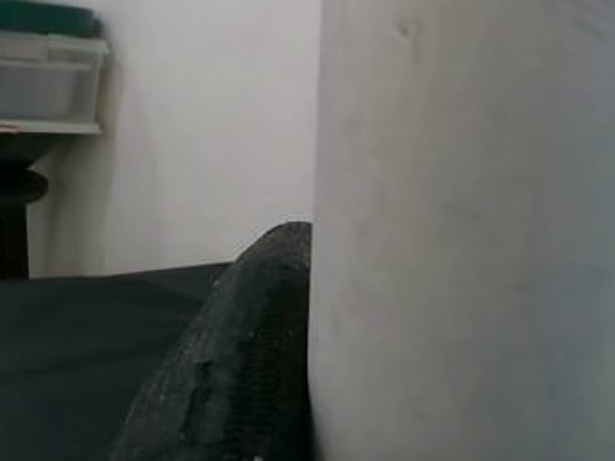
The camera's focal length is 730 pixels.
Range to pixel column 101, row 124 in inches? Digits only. 48.6
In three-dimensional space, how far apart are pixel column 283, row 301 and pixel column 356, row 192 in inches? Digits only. 0.8
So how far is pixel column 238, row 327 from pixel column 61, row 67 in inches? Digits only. 46.2
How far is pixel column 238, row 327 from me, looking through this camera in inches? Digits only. 2.8
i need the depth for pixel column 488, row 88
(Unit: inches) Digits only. 2.1
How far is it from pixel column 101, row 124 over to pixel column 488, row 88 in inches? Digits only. 48.9
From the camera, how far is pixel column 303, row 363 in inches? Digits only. 2.7
